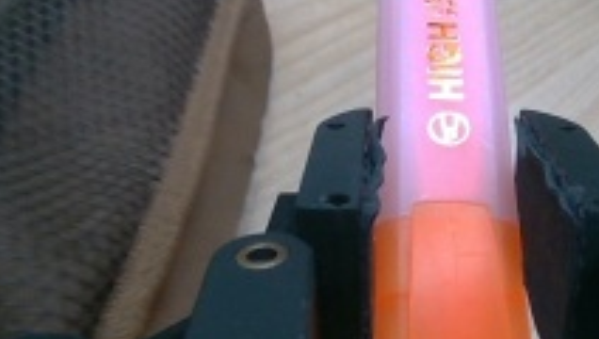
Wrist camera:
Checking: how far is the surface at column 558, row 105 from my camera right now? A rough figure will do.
Roughly 0.23 m

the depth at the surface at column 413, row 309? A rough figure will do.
Roughly 0.08 m

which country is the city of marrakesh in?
morocco

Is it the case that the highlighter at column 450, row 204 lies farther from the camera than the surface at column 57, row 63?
No

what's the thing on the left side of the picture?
something made of dark mesh with tan trim

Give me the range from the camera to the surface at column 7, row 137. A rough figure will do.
Roughly 0.15 m

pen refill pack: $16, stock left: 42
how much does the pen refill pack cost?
the pen refill pack costs $16.

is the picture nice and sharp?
no, it's fairly soft and low-res, with a bit of blur.

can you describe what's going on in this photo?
a black gripper has its two jaws on either side of a pink and orange highlighter or marker. to the left there's a dark mesh item with a tan edge, and it all seems to be over a light wood-look surface.

